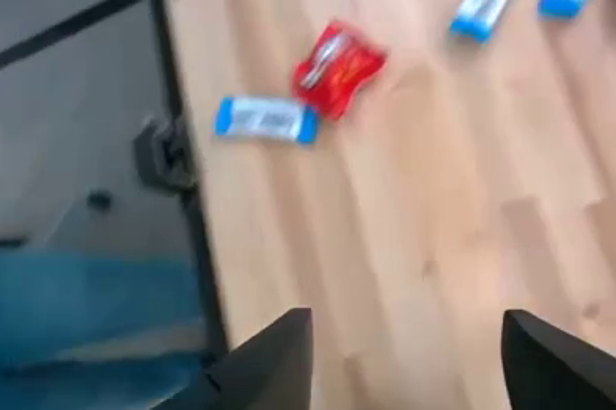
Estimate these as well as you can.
Does the blue-and-white candy bar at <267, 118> have a width smaller than 8 centimetres?
yes

At a 3 centimetres opening, is the red-wrapped candy too wide for the gripper fingers?
yes

Hey, the place where the red-wrapped candy at <344, 60> is: how would the blue-and-white candy bar at <267, 118> have to move to get there, in the camera's left/right, up/down and forward/back? Give it in cm.
right 6.8; up 4.2; back 2.4

